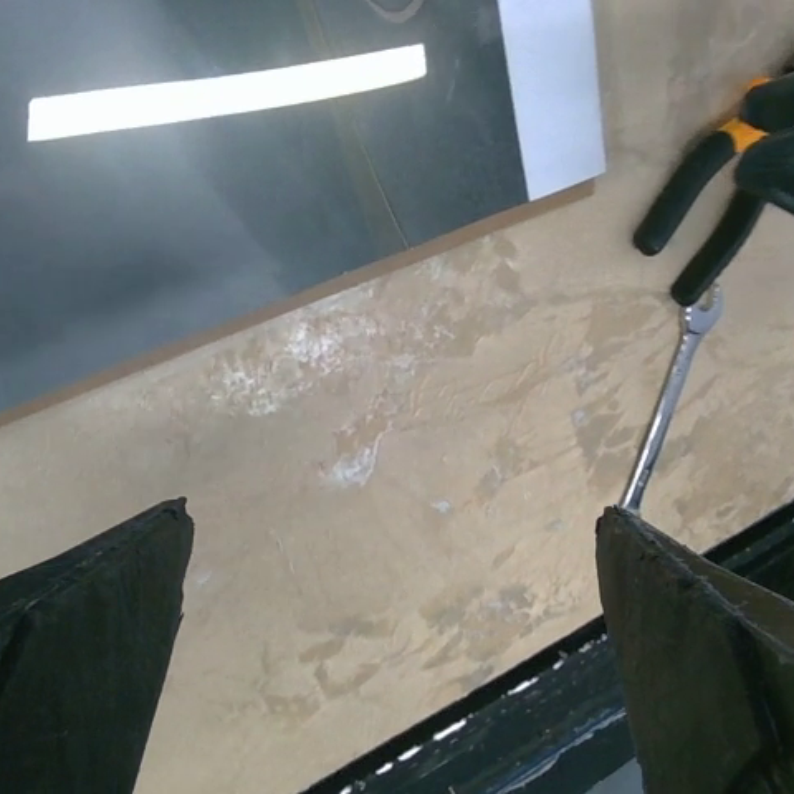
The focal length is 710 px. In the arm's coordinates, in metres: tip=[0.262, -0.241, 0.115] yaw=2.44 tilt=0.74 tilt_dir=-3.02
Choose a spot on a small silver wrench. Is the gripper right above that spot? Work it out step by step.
Small silver wrench: pixel (702, 315)
Spot straight below the gripper: (243, 393)
Gap right in the picture ≈ 0.220 m
Gap up in the picture ≈ 0.003 m
Picture right, in the arm's axes = (cos(yaw), sin(yaw)) = (cos(2.44), sin(2.44)) = (-0.764, 0.645)
Picture up, in the arm's axes = (-sin(yaw), cos(yaw)) = (-0.645, -0.764)
Move = gap right × picture right + gap up × picture up = 0.220 × (-0.764, 0.645) + 0.003 × (-0.645, -0.764) = (-0.170, 0.140) m
Goal = tip + move = (0.262, -0.241) + (-0.170, 0.140) = (0.092, -0.101) m
Distance to move = √((-0.170)² + 0.140²) = 0.220 m
Lined up (within 0.02 m)? 0.220 ≥ 0.02, so no
